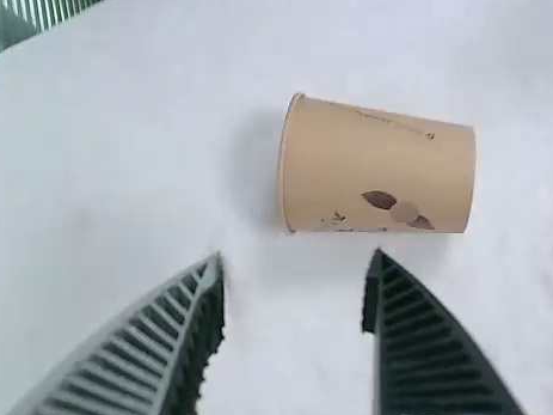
Check whether the width of the cup is under 0.9 inches. Return a boolean.
false
Whats the length of the cup
Report lengths in inches. Tell me briefly.
Roughly 3.2 inches at its longest.
